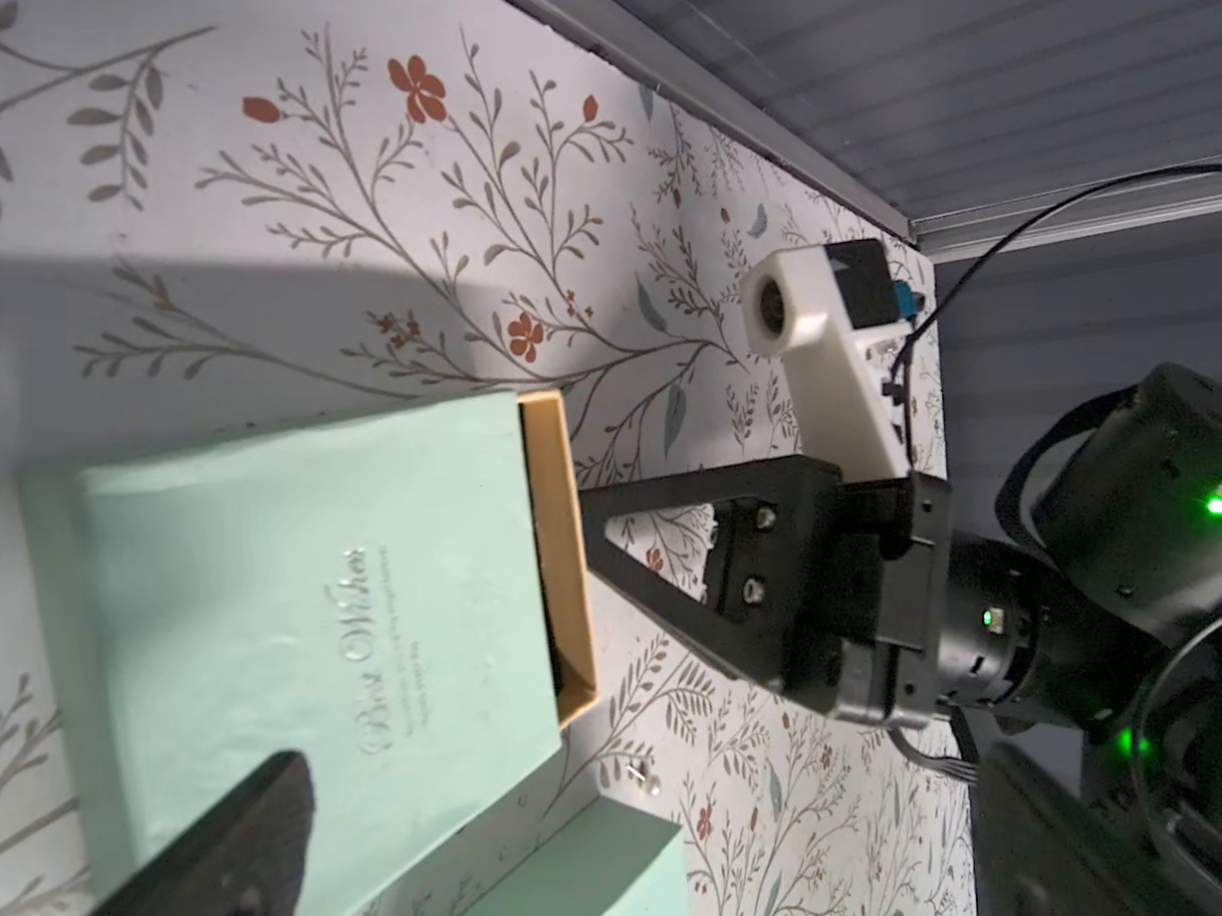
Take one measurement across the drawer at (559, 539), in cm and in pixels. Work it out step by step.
True size ≈ 8.6 cm
Edge pixels: (540, 391), (582, 714)
Size in pixels = √((582 − 540)² + (714 − 391)²) = 326 px
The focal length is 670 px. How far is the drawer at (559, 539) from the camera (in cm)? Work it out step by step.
Distance from the camera = focal length × true size ÷ size in pixels = 670 × 8.6 ÷ 326 = 17.7 cm
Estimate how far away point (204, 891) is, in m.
0.072
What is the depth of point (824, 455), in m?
0.238
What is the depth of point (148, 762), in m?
0.110
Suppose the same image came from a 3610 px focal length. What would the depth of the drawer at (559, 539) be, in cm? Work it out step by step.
Distance from the camera = focal length × true size ÷ size in pixels = 3610 × 8.6 ÷ 326 = 95.2 cm
